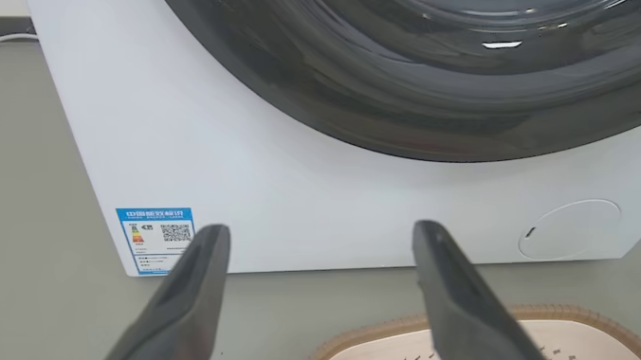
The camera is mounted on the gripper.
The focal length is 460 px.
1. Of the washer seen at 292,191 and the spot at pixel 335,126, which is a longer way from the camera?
As for the washer seen at 292,191 and the spot at pixel 335,126, the farther away is the washer seen at 292,191.
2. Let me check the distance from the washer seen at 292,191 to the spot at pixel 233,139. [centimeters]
The spot at pixel 233,139 lies at a distance from the washer seen at 292,191 of about 7.0 cm.
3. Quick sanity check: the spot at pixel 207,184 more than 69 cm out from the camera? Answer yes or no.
No.
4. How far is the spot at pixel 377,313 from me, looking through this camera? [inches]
The range from the camera to the spot at pixel 377,313 is 19.1 in.
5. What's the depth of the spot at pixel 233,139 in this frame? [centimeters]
Along the camera's viewing axis, the spot at pixel 233,139 is 35.3 cm out.
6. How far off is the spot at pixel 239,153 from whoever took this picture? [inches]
From the viewpoint of this photo, the spot at pixel 239,153 is 14.2 in away.
